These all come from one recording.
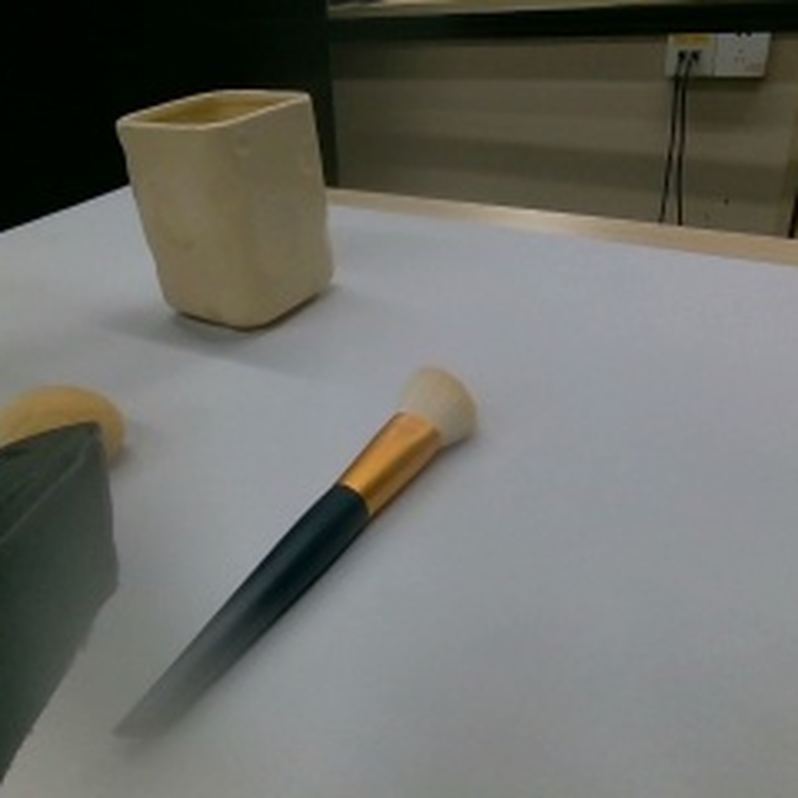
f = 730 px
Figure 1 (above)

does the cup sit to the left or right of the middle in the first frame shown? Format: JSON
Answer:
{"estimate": "left"}
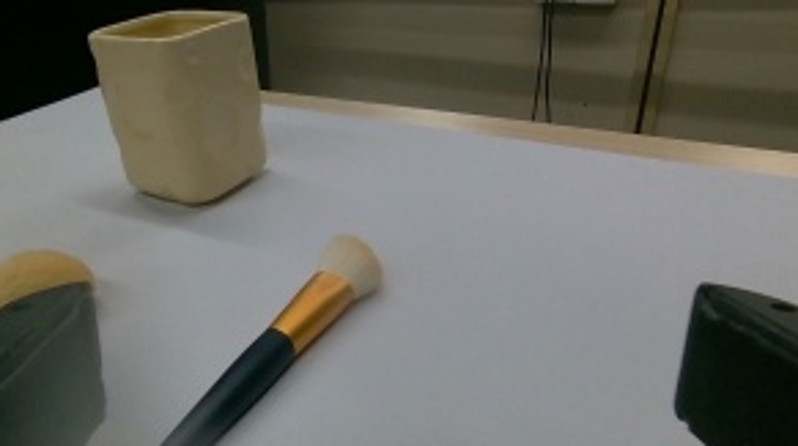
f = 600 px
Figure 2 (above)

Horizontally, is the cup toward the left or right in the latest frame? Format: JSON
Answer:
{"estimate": "left"}
